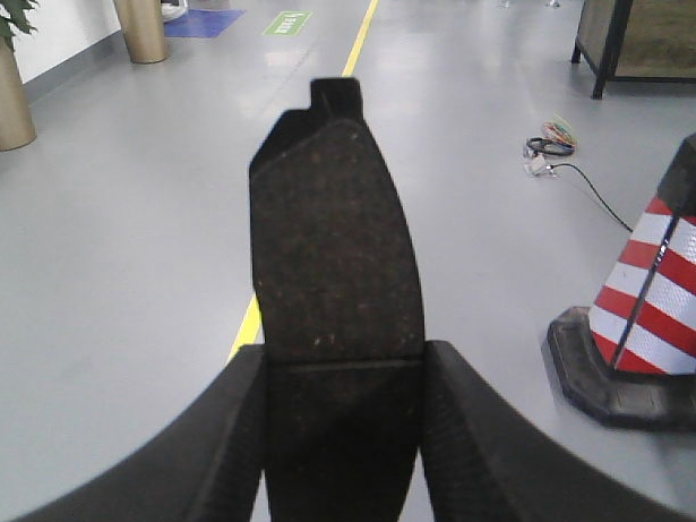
What's the camera's distance to point (634, 396)?
1.33 m

From this vantage point, how far off is point (329, 195)?
0.12 m

Point (2, 199) and point (8, 172): distance?
0.26 m

Estimate the camera's range to point (689, 307).
1.23 m

Is the gap between the camera and point (687, 297) smaller than 0.6 m? True or false?
False

What's the front-to-back distance from point (8, 172) to point (409, 86), relative to the camera?
0.77 m

please estimate depth for point (2, 199)
2.24 m

Point (329, 195) is how far from point (409, 86)?
3.26 m

